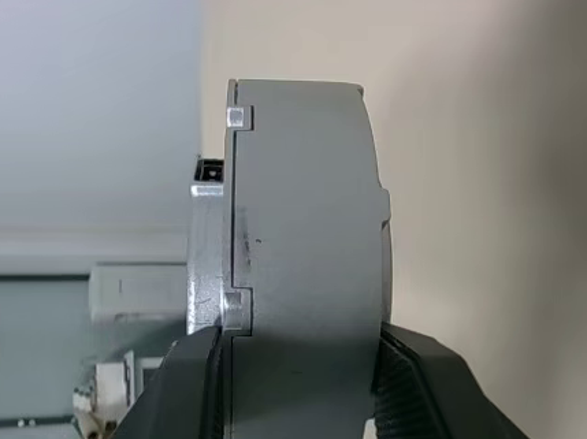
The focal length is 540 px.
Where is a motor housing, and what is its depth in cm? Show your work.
Position in the image: (307, 267)
Edge pixels: (189, 283), (390, 283)
Size in the image = 390 - 189 = 201 px
Actual size ≈ 3.6 cm
Depth = focal length × actual size / size in the image = 540 × 3.6 / 201 = 9.7 cm
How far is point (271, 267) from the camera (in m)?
0.09
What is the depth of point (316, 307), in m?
0.09
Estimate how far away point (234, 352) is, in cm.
9.1
